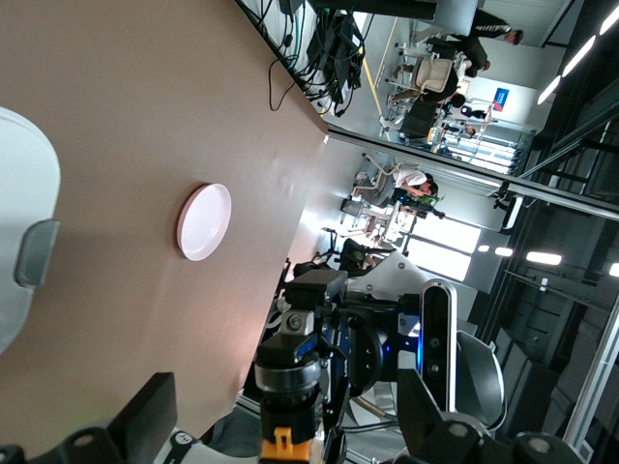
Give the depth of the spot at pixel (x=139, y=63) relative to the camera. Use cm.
56.1cm
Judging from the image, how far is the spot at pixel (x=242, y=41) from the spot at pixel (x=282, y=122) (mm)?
322mm
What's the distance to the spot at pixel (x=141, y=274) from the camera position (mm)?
730mm
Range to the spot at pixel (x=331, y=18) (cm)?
106.7cm
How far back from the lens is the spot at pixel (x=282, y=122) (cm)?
108.8cm
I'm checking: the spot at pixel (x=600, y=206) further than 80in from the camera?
no
